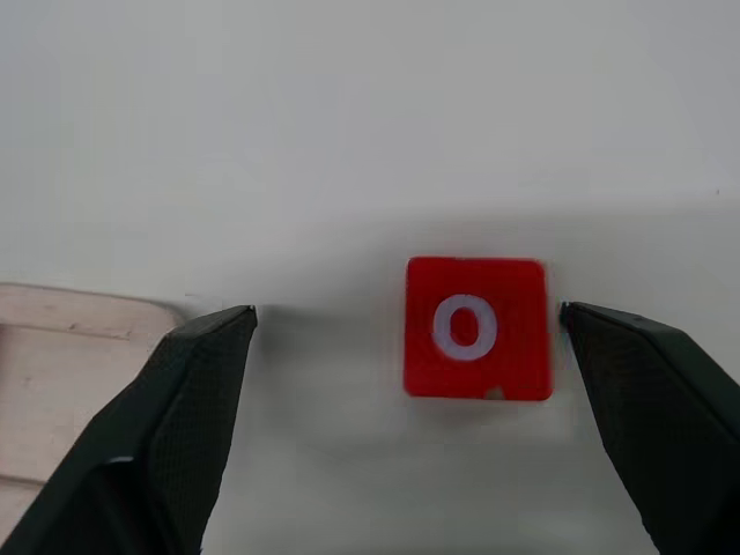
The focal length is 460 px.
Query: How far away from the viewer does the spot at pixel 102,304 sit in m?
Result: About 0.118 metres from the camera.
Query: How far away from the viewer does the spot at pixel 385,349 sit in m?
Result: About 0.107 metres from the camera.
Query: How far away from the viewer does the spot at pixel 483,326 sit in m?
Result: About 0.101 metres from the camera.
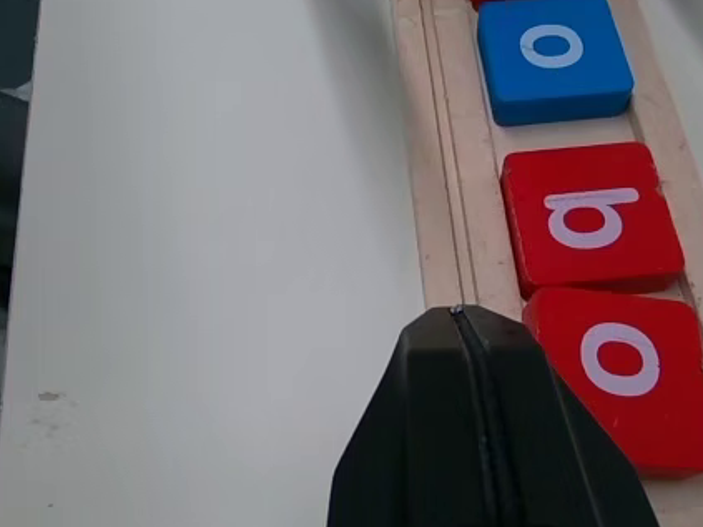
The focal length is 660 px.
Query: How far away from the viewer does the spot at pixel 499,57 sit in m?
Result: About 0.144 metres from the camera.
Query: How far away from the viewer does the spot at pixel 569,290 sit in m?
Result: About 0.120 metres from the camera.
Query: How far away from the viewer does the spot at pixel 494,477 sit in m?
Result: About 0.062 metres from the camera.
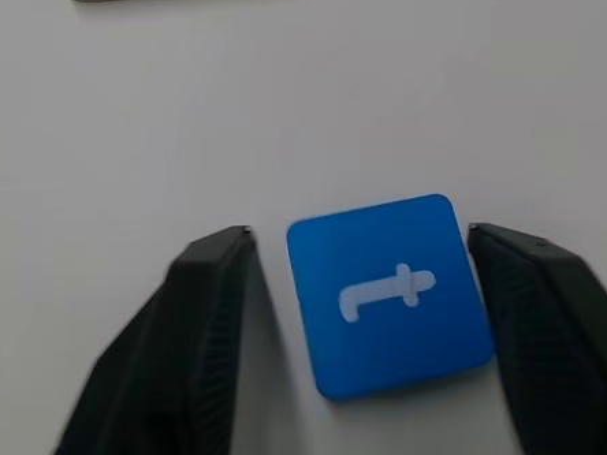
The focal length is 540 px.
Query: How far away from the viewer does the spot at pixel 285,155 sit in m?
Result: About 0.113 metres from the camera.
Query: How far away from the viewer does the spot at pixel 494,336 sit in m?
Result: About 0.095 metres from the camera.
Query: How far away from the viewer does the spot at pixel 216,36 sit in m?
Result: About 0.120 metres from the camera.
